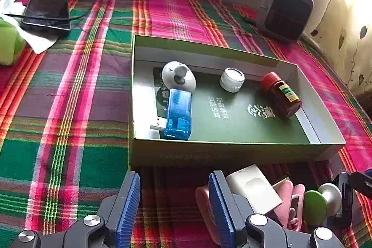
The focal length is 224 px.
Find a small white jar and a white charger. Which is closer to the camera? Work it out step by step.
Small white jar: at (232, 79), depth ≈ 25.2 cm
White charger: at (253, 189), depth ≈ 14.9 cm
Depths: 14.9 < 25.2
Closer: white charger
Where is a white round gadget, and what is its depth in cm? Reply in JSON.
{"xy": [179, 75], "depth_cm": 22.6}
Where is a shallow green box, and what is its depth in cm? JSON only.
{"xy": [228, 154], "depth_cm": 17.2}
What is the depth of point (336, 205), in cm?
15.5
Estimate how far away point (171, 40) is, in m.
0.25
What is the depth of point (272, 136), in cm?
23.1
